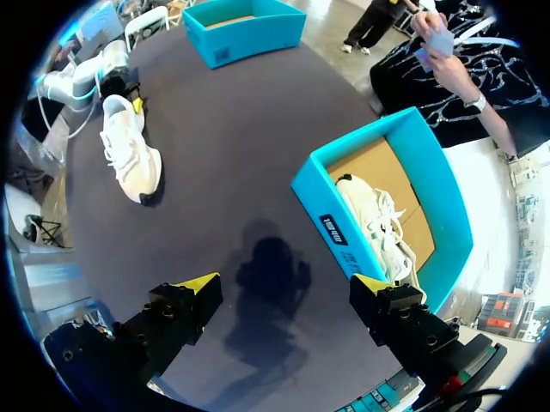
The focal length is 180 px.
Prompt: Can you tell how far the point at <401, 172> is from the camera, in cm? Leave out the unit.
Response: 39.1

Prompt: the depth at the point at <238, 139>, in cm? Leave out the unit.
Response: 34.5

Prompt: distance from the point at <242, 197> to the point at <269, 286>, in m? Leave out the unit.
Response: 0.175

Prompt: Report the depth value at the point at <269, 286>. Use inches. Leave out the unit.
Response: 12.6

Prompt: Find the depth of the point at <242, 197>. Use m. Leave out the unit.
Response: 0.333

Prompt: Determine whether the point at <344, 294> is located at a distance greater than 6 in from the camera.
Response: yes

